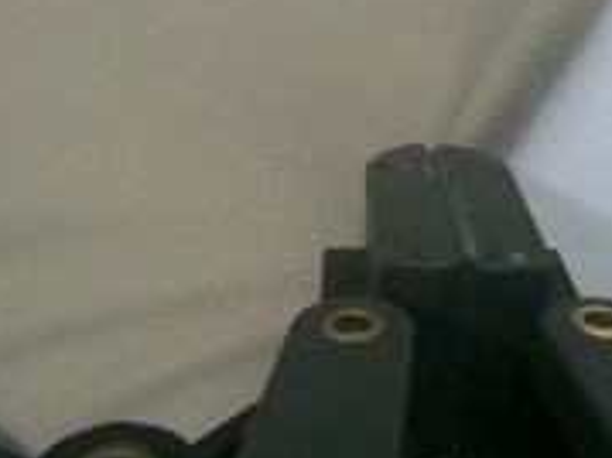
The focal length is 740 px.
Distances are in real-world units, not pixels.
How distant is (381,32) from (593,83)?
43 mm

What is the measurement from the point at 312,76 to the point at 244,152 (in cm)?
1.9

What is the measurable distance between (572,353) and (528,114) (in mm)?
65

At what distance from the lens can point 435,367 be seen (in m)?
0.08

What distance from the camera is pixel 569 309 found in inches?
2.97

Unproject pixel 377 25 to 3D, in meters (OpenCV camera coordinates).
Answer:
(0.015, -0.040, 0.147)

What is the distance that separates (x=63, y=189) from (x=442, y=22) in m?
0.08

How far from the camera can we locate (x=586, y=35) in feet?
0.42

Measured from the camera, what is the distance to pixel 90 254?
0.13m

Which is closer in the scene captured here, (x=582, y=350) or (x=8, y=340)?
(x=582, y=350)

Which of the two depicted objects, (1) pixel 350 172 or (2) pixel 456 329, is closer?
(2) pixel 456 329

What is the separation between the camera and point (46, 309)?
129mm

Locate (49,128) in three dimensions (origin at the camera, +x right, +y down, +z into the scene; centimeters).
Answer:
(-4.9, -1.9, 14.8)

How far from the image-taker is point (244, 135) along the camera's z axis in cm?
13.9

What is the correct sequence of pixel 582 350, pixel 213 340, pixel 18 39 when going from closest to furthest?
pixel 582 350 → pixel 213 340 → pixel 18 39

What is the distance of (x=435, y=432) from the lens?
82 millimetres

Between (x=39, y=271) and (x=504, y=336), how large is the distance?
0.09 m

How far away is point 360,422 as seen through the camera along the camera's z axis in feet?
0.20

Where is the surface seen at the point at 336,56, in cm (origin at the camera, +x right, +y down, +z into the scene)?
(0.6, -3.4, 14.4)

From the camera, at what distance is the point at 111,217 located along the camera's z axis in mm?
136

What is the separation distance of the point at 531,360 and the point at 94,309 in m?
0.08

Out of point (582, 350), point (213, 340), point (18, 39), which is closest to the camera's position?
point (582, 350)
